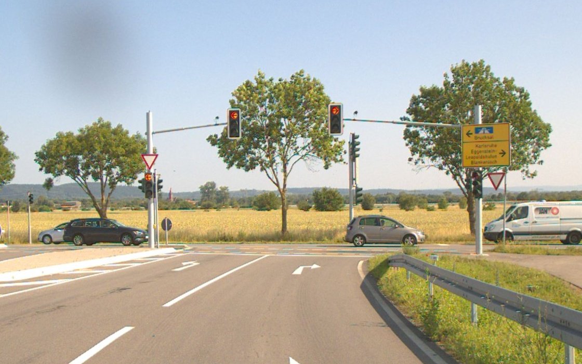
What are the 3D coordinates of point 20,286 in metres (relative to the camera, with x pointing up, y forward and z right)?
(-2.20, 18.19, -5.99)

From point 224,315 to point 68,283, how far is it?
7452 mm

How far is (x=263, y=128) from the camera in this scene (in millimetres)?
62939

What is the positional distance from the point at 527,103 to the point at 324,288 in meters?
46.5

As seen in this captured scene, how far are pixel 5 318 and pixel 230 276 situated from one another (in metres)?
10.2

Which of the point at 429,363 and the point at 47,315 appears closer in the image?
the point at 429,363

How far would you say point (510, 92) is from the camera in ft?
202

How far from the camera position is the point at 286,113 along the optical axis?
2404 inches

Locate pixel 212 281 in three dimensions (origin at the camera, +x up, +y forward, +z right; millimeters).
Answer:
(-2346, 20691, -1961)

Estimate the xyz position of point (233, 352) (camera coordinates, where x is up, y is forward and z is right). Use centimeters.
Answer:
(-184, 939, -65)

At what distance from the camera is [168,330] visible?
1128 centimetres

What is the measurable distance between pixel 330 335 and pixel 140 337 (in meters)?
2.51

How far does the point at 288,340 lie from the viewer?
34.5ft

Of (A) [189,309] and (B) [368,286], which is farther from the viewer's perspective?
(B) [368,286]

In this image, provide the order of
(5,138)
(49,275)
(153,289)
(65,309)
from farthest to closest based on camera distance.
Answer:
(5,138), (49,275), (153,289), (65,309)

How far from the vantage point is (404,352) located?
9.83 metres

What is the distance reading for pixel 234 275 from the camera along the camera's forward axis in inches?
888

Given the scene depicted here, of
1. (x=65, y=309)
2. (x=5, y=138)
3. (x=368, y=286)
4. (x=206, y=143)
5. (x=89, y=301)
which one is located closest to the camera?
(x=65, y=309)

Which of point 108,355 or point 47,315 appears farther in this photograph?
point 47,315

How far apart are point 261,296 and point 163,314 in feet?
12.8

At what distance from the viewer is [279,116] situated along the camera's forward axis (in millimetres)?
66741

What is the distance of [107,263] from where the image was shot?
26612 millimetres

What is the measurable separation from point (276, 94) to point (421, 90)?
10823mm
